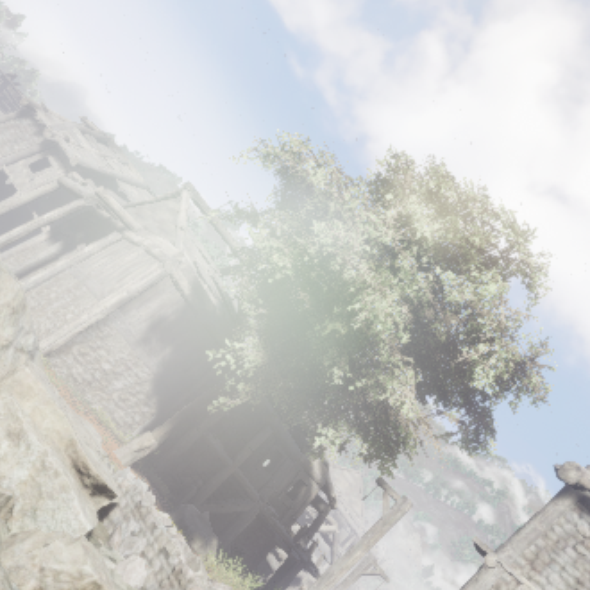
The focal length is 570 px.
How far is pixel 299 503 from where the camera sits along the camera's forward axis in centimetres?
2949

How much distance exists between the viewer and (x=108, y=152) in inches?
1420

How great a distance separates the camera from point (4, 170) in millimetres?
31513

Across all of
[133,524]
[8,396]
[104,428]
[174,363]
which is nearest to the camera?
[8,396]

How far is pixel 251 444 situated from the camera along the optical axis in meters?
23.7

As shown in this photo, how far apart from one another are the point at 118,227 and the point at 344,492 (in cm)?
4916

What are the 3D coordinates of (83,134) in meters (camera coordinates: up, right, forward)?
(10.09, -12.68, 36.27)

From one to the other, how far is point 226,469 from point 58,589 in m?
17.2

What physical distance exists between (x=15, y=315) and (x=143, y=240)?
13.3 metres

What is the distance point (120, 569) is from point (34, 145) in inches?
1082

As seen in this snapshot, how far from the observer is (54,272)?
2445cm

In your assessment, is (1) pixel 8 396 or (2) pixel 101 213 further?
(2) pixel 101 213

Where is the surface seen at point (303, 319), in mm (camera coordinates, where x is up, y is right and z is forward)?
(-524, 327, 15438)

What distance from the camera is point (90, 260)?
972 inches

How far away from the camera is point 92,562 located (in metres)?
6.76

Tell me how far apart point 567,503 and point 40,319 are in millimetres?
17853

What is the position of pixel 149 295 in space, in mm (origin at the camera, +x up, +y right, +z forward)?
(175, -5068, 21968)

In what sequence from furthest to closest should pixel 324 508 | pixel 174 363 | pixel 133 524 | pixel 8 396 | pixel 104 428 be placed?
pixel 324 508 → pixel 174 363 → pixel 104 428 → pixel 133 524 → pixel 8 396

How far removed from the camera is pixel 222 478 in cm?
2329

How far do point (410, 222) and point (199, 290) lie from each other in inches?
368

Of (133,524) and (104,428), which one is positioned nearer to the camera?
(133,524)

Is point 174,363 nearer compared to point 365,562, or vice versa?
point 174,363

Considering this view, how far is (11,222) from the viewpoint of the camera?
116 feet
